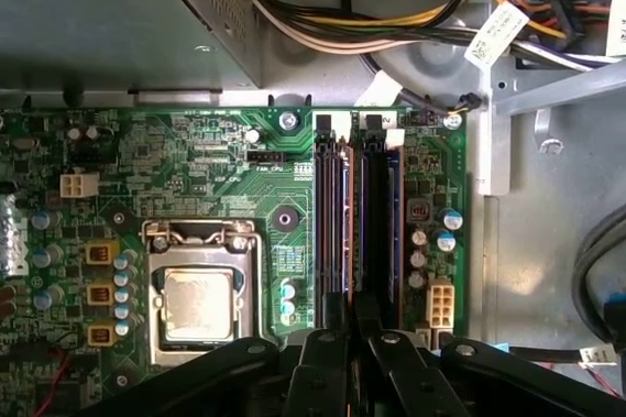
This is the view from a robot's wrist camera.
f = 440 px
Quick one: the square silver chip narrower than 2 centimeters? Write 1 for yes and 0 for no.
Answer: 0
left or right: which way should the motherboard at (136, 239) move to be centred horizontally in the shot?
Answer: right
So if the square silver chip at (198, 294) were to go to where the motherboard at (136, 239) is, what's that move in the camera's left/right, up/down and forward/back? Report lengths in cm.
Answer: left 2.9 centimeters, then up 2.4 centimeters, then forward 0.4 centimeters
